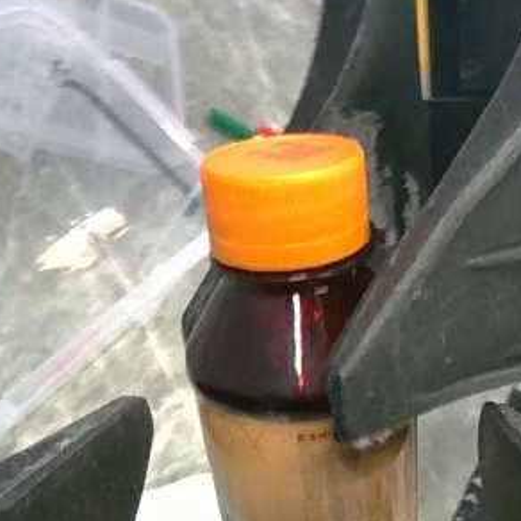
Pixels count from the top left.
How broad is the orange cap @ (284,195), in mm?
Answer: 27
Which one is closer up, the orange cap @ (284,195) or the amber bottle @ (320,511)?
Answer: orange cap
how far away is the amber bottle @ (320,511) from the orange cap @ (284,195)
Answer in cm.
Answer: 5.8
